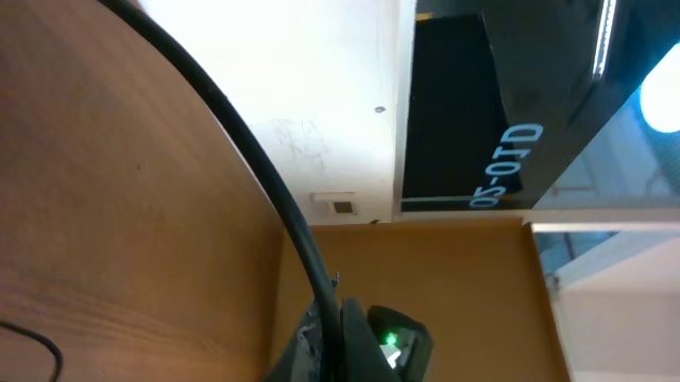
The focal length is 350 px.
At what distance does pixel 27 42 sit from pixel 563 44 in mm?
714

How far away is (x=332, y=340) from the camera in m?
0.070

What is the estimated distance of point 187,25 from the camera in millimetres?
508

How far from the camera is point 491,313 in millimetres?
961

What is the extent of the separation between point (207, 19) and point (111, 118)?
0.650 feet

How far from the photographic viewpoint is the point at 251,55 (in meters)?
0.554

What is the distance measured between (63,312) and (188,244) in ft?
0.777

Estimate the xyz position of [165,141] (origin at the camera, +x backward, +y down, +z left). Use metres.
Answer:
(-0.529, -0.077, 0.271)

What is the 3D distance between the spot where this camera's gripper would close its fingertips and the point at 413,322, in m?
0.282

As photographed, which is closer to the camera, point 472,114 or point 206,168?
point 206,168

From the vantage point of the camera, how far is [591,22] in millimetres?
530

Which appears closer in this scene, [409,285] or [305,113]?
[305,113]

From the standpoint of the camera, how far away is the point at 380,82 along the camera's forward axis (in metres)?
0.600

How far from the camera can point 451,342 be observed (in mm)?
936

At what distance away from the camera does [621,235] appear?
1414 millimetres

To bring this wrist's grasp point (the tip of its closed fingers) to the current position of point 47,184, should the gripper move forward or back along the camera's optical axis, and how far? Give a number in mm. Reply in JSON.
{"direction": "forward", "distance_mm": 244}

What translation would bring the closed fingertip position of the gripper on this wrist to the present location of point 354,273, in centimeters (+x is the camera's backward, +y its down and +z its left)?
(-97.8, 22.0, -4.3)

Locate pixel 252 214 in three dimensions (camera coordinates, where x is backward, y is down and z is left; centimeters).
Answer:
(-88.3, 5.9, 22.6)

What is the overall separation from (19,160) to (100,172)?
91 mm

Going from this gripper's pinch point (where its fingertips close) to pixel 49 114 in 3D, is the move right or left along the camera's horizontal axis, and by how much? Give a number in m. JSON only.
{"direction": "left", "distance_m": 0.292}

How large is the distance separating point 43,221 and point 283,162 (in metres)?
0.536

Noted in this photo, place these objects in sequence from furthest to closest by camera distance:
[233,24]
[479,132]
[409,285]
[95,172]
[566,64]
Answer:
[409,285]
[479,132]
[566,64]
[233,24]
[95,172]

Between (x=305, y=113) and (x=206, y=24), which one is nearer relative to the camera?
(x=206, y=24)

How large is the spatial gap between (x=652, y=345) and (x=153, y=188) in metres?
2.077

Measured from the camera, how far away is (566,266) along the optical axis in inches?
67.43

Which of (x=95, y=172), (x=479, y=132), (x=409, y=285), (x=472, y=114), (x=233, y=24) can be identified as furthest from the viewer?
(x=409, y=285)

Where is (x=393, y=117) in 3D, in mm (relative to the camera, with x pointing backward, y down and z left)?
(-683, -148, -104)
